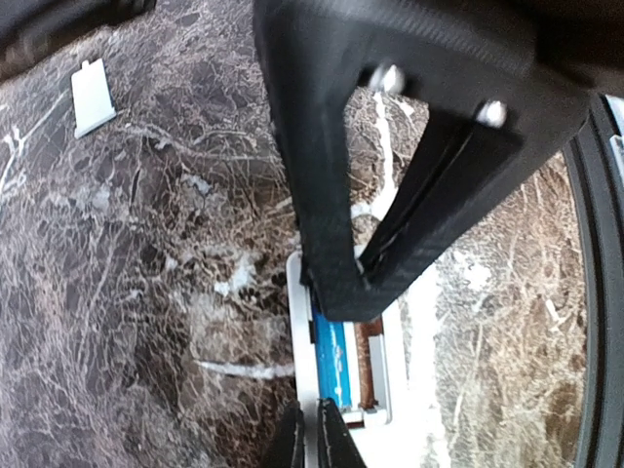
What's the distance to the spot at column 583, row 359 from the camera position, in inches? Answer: About 4.6 in.
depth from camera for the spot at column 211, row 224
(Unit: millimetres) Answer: About 136 mm.
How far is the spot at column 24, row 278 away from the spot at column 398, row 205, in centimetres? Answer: About 17.3 cm.
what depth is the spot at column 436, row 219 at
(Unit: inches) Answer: About 2.8 in.
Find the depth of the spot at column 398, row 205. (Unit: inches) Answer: About 3.4 in.
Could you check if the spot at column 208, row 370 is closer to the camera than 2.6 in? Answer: No.
